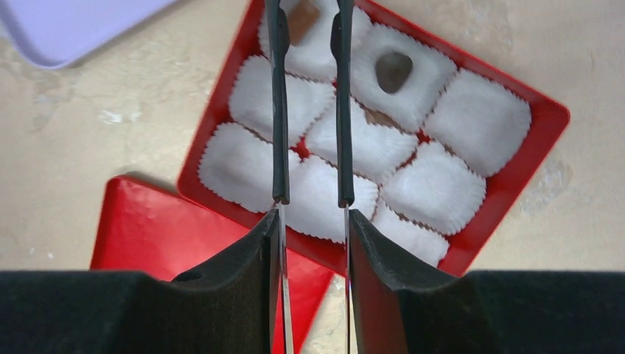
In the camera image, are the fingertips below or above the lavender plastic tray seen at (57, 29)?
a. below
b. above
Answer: a. below
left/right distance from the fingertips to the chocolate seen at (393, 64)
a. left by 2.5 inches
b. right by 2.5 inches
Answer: b. right by 2.5 inches
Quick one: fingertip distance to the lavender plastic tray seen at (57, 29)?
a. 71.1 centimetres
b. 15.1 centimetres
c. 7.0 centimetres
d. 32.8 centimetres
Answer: d. 32.8 centimetres
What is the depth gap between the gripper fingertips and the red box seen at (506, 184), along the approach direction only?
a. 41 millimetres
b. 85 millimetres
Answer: b. 85 millimetres
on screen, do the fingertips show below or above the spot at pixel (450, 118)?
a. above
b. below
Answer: b. below
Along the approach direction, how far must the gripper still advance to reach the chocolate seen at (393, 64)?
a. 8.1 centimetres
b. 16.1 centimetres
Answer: b. 16.1 centimetres
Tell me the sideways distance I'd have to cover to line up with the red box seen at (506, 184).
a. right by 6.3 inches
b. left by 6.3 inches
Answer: a. right by 6.3 inches
